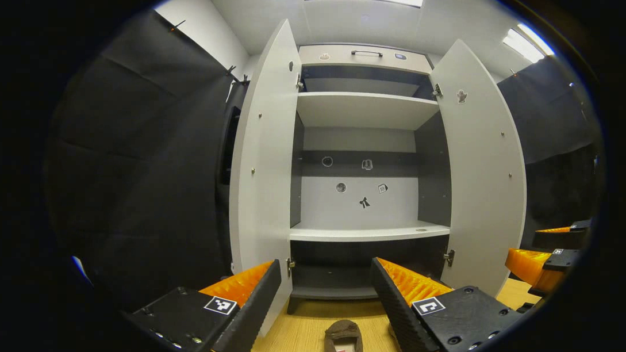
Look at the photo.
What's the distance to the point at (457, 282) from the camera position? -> 0.270 m
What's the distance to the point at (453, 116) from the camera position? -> 0.369 m
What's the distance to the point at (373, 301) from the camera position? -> 0.457 m
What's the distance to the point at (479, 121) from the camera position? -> 0.257 m
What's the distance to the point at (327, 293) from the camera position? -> 0.424 m
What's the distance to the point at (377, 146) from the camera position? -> 0.730 m
